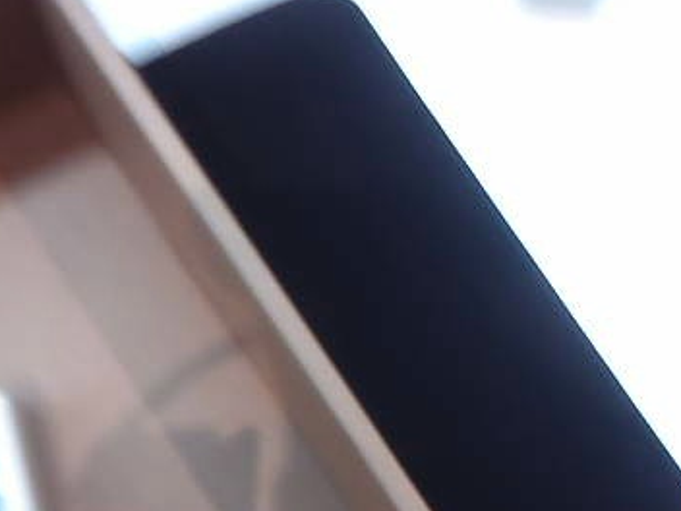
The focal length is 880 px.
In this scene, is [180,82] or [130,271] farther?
[180,82]

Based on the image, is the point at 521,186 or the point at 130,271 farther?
the point at 521,186

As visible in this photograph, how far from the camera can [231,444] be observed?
235 millimetres

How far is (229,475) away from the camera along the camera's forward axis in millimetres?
233

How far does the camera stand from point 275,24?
0.915 ft

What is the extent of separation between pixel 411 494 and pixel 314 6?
0.164m

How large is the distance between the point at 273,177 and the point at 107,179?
0.045 meters

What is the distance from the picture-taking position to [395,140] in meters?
0.272

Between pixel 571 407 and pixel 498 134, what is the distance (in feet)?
0.293

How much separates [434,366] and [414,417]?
1.6cm

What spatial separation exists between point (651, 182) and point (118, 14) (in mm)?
171

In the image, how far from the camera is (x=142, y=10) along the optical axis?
0.911 feet

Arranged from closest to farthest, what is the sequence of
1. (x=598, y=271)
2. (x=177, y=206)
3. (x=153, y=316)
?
(x=177, y=206)
(x=153, y=316)
(x=598, y=271)

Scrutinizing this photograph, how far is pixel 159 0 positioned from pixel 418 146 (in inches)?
3.46

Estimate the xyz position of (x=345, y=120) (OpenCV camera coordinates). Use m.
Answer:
(0.002, -0.040, 0.272)

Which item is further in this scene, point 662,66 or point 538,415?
point 662,66

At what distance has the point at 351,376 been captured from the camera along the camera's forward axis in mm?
246

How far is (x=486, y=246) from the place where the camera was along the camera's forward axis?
26.4cm

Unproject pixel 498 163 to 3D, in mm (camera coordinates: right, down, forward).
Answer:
(49, -29, 276)

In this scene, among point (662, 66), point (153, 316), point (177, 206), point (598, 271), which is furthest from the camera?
point (662, 66)

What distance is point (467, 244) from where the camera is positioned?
264 millimetres

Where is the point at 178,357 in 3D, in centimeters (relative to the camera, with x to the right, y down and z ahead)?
(-4.3, 2.8, 24.2)

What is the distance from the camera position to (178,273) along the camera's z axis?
0.818 feet
